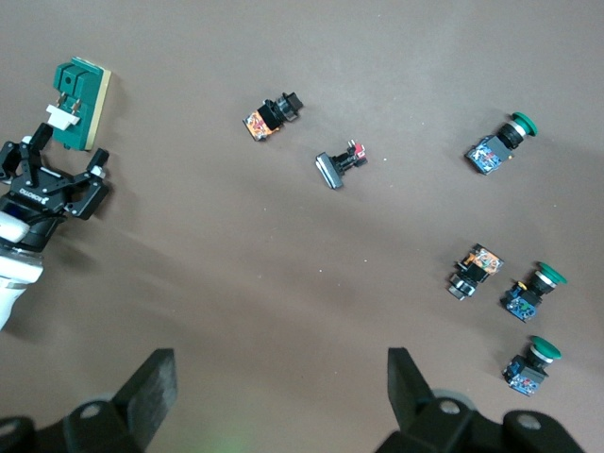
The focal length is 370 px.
The Euclidean distance from the spot at pixel x=513, y=308 to the switch seen at x=80, y=105 measures 65.7 centimeters.
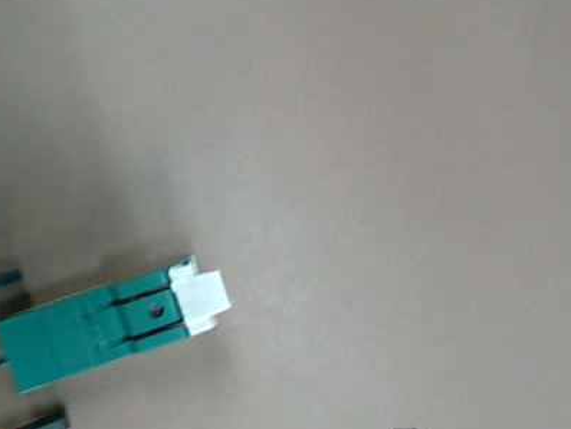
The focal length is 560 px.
The Euclidean distance from the spot at pixel x=295, y=118 to the load switch seen at x=111, y=324 measures 17.7 centimeters.
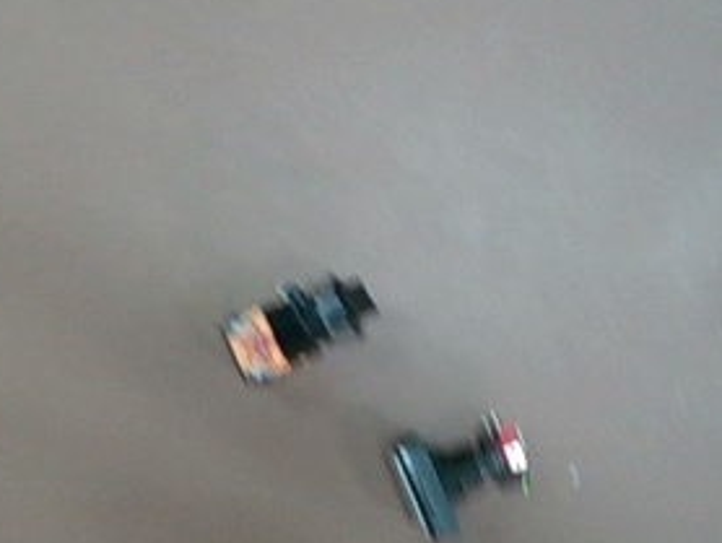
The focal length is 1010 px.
The Euclidean distance from the spot at pixel x=557, y=250 to the spot at pixel x=19, y=453 measures 31.7 centimeters.
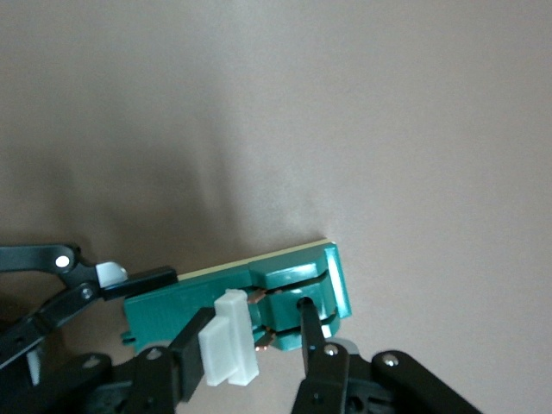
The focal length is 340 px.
The Euclidean distance from the load switch seen at x=172, y=306 to the spot at pixel x=399, y=364 measures 11.4 centimeters.
